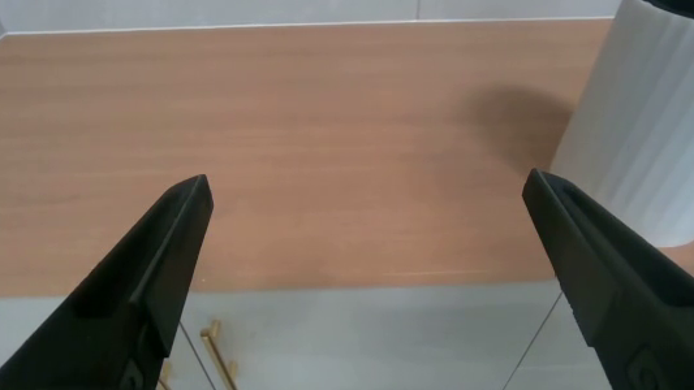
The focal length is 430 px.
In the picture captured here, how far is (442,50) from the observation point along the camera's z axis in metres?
0.683

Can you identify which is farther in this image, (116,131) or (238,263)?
(116,131)

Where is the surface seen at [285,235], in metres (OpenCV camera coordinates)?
(-0.058, 0.038, 0.398)

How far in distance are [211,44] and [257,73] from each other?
0.456 feet

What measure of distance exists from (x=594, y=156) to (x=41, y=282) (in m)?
0.498

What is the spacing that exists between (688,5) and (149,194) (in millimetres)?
505

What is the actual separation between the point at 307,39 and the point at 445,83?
25.9cm

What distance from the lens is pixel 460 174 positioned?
457 mm

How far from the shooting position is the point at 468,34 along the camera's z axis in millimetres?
726

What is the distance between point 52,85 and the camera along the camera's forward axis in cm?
62.1

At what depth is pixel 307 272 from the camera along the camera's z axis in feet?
1.206

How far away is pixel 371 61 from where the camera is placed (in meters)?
0.655

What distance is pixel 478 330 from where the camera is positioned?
456 millimetres

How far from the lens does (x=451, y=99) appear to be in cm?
57.1

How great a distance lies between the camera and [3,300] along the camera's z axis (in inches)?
14.05

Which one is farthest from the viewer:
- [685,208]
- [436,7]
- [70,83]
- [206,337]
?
[436,7]

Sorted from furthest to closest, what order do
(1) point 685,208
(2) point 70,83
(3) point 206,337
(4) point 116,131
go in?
(2) point 70,83 → (4) point 116,131 → (3) point 206,337 → (1) point 685,208

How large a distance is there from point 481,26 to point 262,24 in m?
0.393

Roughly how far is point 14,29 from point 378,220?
0.818 metres

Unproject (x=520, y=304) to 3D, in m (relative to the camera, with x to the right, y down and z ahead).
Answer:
(0.168, 0.107, 0.412)

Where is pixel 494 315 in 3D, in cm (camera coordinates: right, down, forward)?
(14.8, 12.2, 42.8)

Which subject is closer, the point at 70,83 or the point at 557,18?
the point at 70,83

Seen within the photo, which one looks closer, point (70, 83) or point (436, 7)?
point (70, 83)
